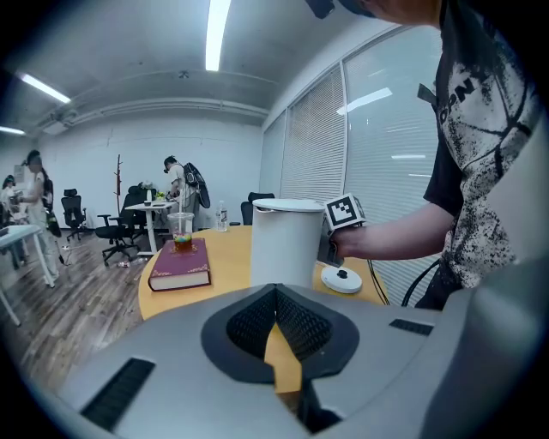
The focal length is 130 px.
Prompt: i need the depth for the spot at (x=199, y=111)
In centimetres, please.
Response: About 223.5 centimetres.

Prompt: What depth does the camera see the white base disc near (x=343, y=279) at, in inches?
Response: The camera is 15.5 inches from the white base disc near (x=343, y=279).

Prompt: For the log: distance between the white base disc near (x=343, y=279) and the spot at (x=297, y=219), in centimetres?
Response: Somewhere around 35.8 centimetres.

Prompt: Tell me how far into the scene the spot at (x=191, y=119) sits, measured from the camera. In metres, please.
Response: Approximately 2.228 metres.

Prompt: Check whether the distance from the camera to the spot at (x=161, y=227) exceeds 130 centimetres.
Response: yes

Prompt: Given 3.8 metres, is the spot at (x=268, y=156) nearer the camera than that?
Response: yes

